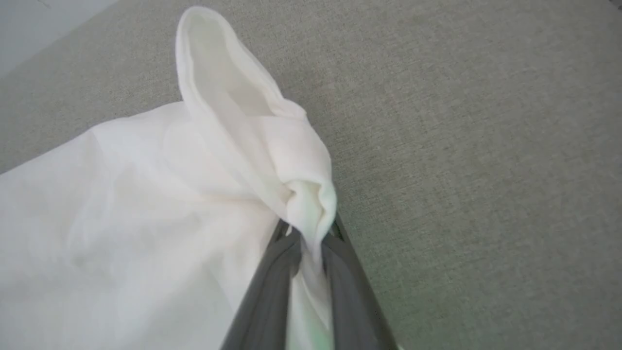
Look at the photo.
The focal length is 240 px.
Q1. Say the depth of the surface at <141, 95>. (Unit: inches) No need to be exact. Leave out the unit.
A1. 8

Q2. What's the range from the camera to the surface at <88, 111> in inches? No need to be exact. Leave out the unit.
A2. 9

Q3. depth of the surface at <129, 86>
(Unit: inches) No need to be exact. Leave out the unit.
A3. 9

Q4. Range to the surface at <270, 54> in inches? No need to be exact. Leave out the unit.
A4. 8

